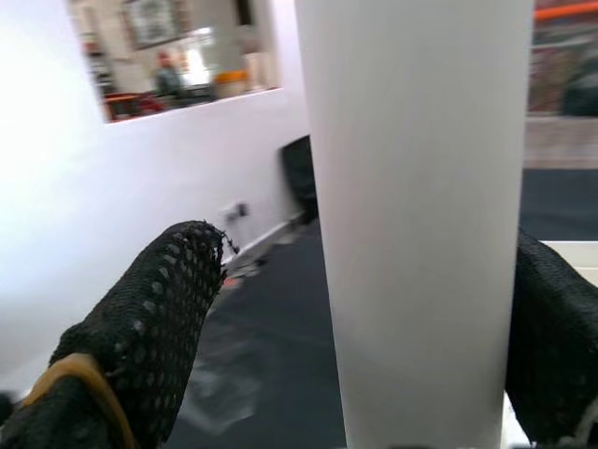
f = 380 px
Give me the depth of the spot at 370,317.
6.7 cm
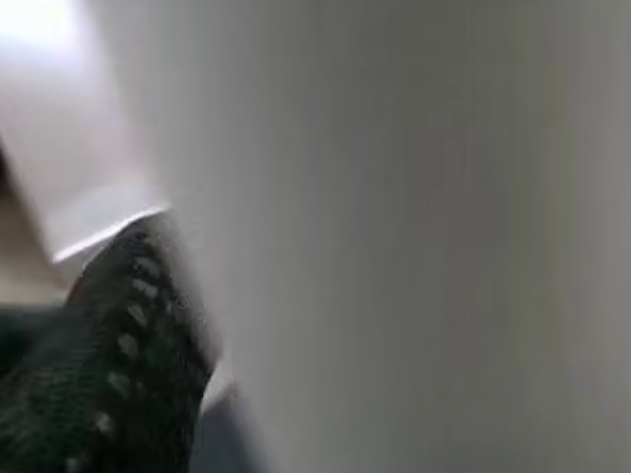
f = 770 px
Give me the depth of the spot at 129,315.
7.2 cm
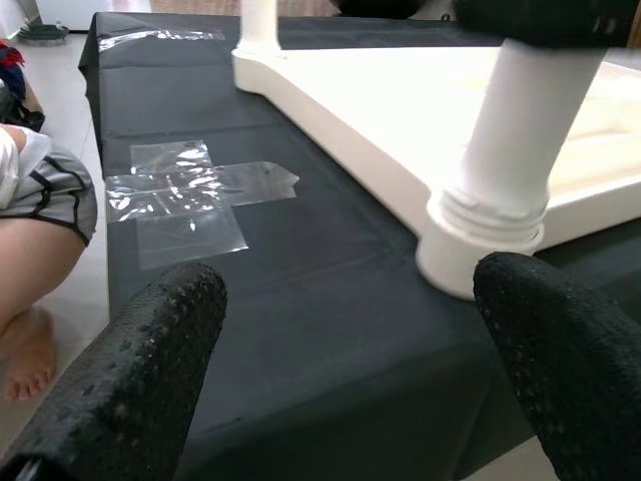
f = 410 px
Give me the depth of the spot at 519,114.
16.9 cm
